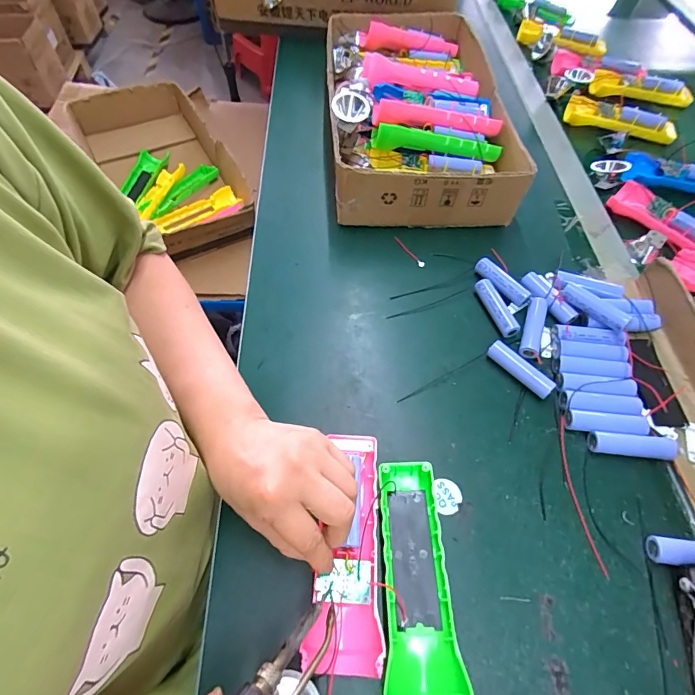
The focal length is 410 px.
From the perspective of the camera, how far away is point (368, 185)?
0.436 meters

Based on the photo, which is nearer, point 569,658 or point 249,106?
point 569,658

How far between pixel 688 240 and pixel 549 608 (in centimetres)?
43.4

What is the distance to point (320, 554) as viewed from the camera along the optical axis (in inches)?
9.95

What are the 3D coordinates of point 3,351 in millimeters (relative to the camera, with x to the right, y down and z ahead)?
(-131, 2, 156)

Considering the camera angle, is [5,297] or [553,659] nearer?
[5,297]

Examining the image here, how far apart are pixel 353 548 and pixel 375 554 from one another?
0.052 ft

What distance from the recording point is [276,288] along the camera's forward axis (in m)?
0.439

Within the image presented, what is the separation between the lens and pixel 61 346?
179 mm

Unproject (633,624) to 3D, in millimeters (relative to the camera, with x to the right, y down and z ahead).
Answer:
(201, 194, 289)

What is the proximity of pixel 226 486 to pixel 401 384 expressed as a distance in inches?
7.36

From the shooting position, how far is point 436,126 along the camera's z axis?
50.4 centimetres

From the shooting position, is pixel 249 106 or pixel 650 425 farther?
pixel 249 106

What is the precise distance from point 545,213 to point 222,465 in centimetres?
48.3

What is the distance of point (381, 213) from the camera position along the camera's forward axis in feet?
1.551

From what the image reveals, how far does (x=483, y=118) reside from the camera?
1.655 feet

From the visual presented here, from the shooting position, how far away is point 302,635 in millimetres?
238

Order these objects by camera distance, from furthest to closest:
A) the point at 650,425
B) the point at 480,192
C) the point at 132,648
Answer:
the point at 480,192 → the point at 650,425 → the point at 132,648

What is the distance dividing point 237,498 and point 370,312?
23.6 cm

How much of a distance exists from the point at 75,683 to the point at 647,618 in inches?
13.82

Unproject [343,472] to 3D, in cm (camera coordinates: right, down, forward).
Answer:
(-0.3, 8.1, 26.6)

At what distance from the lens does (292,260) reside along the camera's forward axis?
464 mm

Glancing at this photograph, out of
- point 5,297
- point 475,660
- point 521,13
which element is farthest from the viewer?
point 521,13
